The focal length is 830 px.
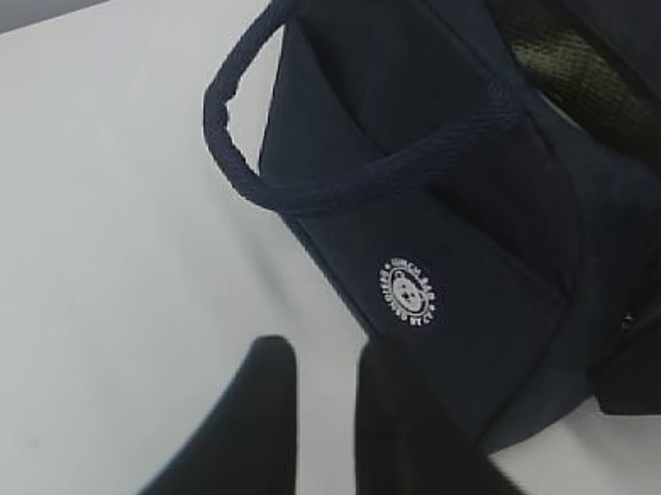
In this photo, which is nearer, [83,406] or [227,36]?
[83,406]

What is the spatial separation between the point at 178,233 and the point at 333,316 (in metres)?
0.107

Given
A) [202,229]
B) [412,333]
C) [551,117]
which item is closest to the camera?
[551,117]

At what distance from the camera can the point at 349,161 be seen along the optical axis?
0.361 meters

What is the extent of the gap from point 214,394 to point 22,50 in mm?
304

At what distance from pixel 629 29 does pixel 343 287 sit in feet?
0.634

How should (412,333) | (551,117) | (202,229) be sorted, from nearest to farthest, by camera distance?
1. (551,117)
2. (412,333)
3. (202,229)

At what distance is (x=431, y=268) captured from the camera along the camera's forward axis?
347mm

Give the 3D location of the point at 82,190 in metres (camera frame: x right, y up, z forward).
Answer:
(-0.154, 0.035, 0.513)

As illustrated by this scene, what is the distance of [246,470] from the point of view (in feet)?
0.276

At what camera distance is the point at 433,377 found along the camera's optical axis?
0.386 meters

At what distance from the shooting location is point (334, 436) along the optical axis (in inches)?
16.97

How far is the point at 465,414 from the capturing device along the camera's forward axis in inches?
14.93

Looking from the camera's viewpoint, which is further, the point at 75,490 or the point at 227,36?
the point at 227,36

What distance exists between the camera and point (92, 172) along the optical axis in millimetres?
521

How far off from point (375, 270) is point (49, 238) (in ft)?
0.713

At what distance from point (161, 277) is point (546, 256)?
251 millimetres

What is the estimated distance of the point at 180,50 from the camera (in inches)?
23.02

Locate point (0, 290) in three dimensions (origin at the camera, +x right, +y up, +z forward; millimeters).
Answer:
(-186, -24, 473)

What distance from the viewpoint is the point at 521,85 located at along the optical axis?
28.0cm

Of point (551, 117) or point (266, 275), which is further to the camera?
point (266, 275)

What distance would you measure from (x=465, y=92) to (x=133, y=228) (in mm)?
270

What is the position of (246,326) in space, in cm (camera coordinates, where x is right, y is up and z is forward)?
(-4.6, -4.3, 46.3)
